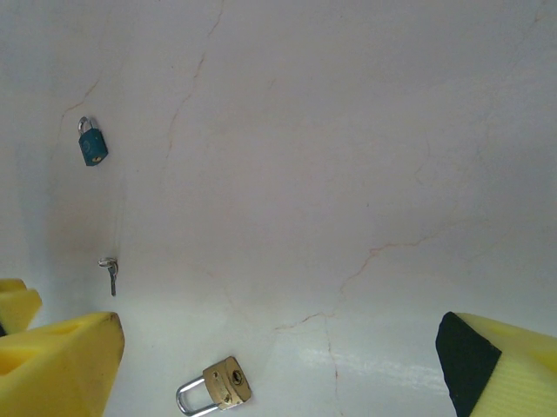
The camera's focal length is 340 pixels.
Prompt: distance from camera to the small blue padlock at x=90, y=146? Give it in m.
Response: 0.291 m

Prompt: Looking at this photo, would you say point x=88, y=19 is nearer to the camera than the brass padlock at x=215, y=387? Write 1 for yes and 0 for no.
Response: 0

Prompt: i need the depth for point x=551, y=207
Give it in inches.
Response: 5.3 in

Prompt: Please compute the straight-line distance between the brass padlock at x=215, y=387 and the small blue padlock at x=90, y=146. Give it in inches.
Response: 8.6 in

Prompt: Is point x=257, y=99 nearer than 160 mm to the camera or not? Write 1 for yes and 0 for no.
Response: 0

